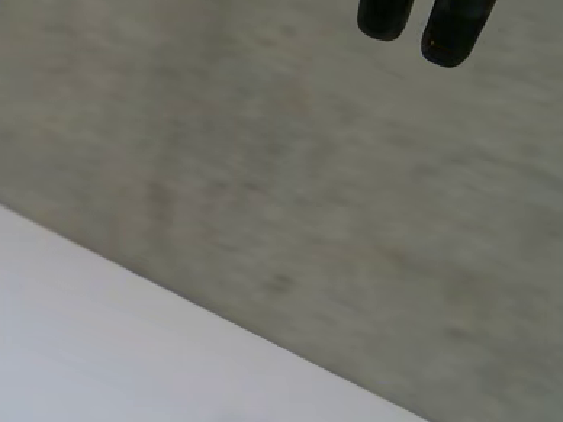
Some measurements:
Q1. Determine whether pixel (x=444, y=367) is located at a distance greater than 13 inches from the camera. Write 1 for yes and 0 for no.
A1. 1

Q2. How far from the camera would you say pixel (x=179, y=71) is? A rough figure will do. Don't use digits.
A2. Twenty-seven inches.

Q3. Which is nearer to the camera, would you say: pixel (x=0, y=54) or pixel (x=71, y=411)?
A3. Pixel (x=71, y=411).

